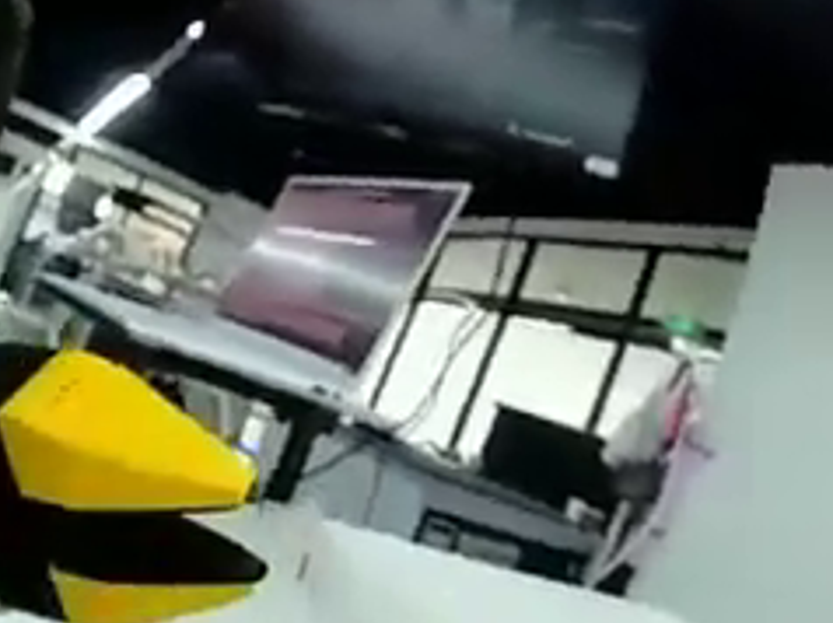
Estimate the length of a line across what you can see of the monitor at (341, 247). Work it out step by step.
Physical span ≈ 22.3 cm
Opposite edges: (289, 342), (379, 180)
Apparent span = √((379 - 289)² + (342 - 180)²) = 185 px
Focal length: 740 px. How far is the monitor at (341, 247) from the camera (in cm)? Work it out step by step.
Depth = focal length · physical span / apparent span = 740 · 22.3 / 185 = 89.2 cm
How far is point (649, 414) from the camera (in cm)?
273.4
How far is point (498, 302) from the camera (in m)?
4.864
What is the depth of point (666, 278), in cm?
392.0
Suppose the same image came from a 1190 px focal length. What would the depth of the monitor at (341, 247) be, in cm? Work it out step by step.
Depth = focal length · physical span / apparent span = 1190 · 22.3 / 185 = 143.4 cm
